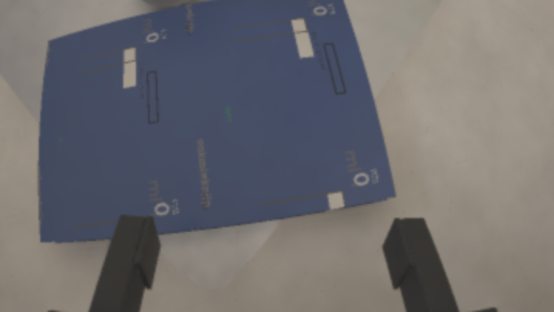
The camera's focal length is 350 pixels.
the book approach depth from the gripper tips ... 8 cm.
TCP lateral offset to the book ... 3 cm to the left.
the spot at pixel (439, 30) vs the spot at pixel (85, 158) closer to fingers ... The spot at pixel (85, 158).
